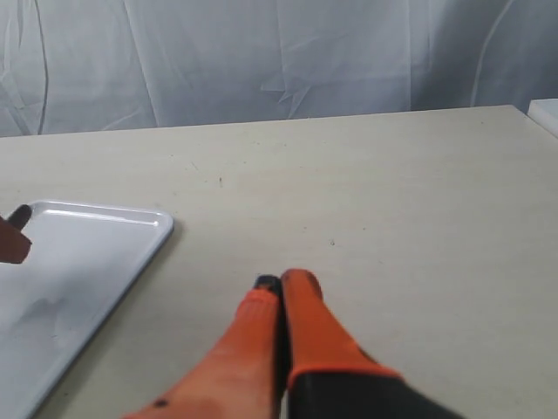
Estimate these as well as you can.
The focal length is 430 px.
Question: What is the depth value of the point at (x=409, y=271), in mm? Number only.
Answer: 370

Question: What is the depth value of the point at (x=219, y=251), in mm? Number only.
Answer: 403

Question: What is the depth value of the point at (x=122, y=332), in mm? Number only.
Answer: 332

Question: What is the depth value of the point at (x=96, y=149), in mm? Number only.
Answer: 607

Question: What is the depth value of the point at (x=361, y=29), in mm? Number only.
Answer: 656

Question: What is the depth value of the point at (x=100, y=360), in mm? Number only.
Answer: 312

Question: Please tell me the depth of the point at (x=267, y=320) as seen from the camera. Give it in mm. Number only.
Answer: 91

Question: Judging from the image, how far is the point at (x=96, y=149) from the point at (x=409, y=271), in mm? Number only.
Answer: 455

